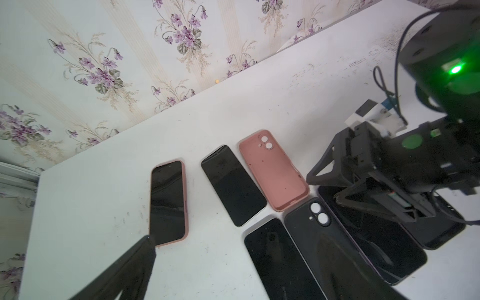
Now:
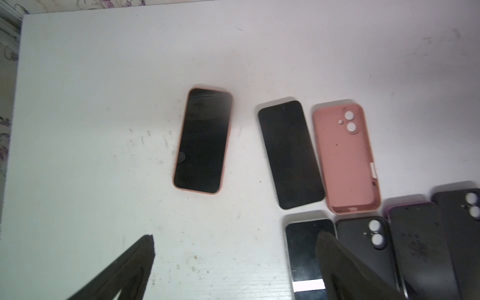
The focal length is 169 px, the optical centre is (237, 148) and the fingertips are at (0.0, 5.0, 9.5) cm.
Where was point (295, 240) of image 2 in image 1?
[255, 248]
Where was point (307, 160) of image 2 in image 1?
[244, 182]
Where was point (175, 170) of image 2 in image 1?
[149, 232]
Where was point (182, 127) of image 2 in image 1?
[150, 198]
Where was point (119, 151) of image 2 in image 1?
[108, 237]
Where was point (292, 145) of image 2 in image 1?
[230, 175]
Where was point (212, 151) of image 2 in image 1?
[175, 204]
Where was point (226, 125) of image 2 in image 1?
[181, 182]
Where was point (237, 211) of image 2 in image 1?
[205, 246]
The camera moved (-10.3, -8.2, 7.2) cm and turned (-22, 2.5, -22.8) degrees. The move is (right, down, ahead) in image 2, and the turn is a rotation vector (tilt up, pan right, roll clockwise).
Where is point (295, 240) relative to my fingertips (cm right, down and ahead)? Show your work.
Match in image 1: (255, 248)
Lens distortion: small
With the camera's turn undone = (255, 248) rotated by (22, -2.5, 22.8) degrees = (223, 173)
Parallax in x = 223 - 295 = -72 px
Pixels from centre = 223 - 237 = -14 px
Depth = (focal length * move right - pixels from centre * move ahead) / parallax = (169 * (-10.3) - (-14) * 7.2) / (-72) = (-1740.7 - (-100.8)) / (-72) = -1639.9 / (-72) = 22.8 cm
Right of the camera: about 8.0 cm
Down from the camera: about 11.7 cm
From the fingertips = (right, down, depth) - fingertips = (8.0, 11.7, 22.8) - (0.0, 5.0, 9.5) = (8.0, 6.7, 13.3) cm
Between the fingers? no
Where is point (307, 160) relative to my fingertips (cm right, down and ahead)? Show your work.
Match in image 1: (244, 182)
Lens distortion: small
With the camera's turn undone = (244, 182) rotated by (22, -2.5, 22.8) degrees = (236, 117)
Parallax in x = 236 - 307 = -71 px
Pixels from centre = 236 - 237 = -1 px
Depth = (focal length * move right - pixels from centre * move ahead) / parallax = (169 * (-10.3) - (-1) * 7.2) / (-71) = (-1740.7 - (-7.2)) / (-71) = -1733.5 / (-71) = 24.4 cm
Right of the camera = (x - centre x) * depth / focal length = (307 - 237) * 24.4 / 169 = 10.1 cm
Down from the camera = (y - centre y) * depth / focal length = (160 - 148) * 24.4 / 169 = 1.7 cm
From the fingertips = (right, down, depth) - fingertips = (10.1, 1.7, 24.4) - (0.0, 5.0, 9.5) = (10.1, -3.3, 14.9) cm
Between the fingers? no
